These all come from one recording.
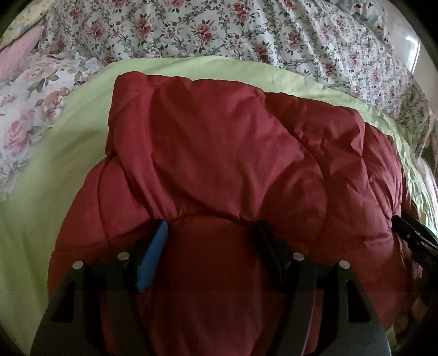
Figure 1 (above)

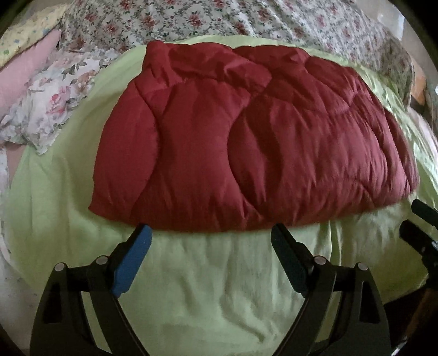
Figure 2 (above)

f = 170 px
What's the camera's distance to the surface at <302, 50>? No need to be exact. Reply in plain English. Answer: Estimated at 214mm.
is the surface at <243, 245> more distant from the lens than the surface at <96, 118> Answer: no
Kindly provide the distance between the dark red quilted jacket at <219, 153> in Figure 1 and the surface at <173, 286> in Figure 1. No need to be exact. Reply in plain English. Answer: I get 81mm.
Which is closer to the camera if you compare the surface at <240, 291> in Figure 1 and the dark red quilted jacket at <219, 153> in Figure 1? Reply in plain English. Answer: The closer one is the surface at <240, 291> in Figure 1.
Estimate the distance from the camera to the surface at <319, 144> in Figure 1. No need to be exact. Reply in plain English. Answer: It's roughly 125mm from the lens.
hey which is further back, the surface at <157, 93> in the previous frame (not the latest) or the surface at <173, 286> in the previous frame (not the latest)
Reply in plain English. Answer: Probably the surface at <157, 93> in the previous frame (not the latest).
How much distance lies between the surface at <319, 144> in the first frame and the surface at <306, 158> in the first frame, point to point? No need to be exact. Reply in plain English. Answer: Just about 25mm.
